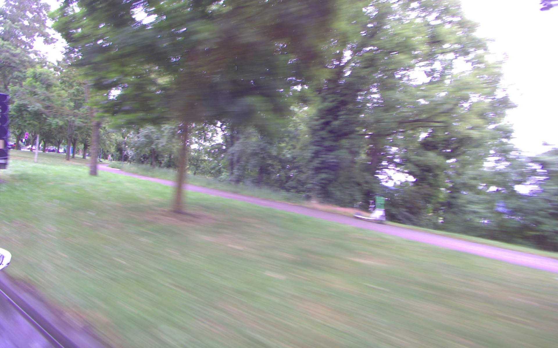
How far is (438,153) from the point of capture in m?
21.4

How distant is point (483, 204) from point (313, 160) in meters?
8.22

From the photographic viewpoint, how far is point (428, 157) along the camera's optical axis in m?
17.1

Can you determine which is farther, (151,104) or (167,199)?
(167,199)

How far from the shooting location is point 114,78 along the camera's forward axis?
6135 mm

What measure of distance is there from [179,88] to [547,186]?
596 inches

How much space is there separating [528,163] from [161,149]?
82.0ft

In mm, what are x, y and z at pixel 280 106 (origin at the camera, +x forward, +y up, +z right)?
(5160, 1305, -1)

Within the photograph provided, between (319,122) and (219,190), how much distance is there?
8384 mm

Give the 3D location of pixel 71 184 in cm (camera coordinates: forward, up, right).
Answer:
(1052, -9, -767)

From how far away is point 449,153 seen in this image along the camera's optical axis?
852 inches

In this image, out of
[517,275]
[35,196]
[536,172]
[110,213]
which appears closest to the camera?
[517,275]

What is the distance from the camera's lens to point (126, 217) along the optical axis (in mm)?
6280

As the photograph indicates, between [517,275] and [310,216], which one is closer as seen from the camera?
[517,275]

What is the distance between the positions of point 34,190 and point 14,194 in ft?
3.38

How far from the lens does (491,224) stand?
1326 centimetres

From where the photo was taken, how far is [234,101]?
556 centimetres

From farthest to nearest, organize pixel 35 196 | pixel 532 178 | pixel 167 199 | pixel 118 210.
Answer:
pixel 532 178
pixel 167 199
pixel 35 196
pixel 118 210

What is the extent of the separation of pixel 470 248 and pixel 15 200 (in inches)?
485

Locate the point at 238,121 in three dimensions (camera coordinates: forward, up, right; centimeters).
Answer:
(482, 98, -70)

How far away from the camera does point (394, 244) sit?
706 centimetres

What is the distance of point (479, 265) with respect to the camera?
5.72m

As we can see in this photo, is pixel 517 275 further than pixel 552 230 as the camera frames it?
No
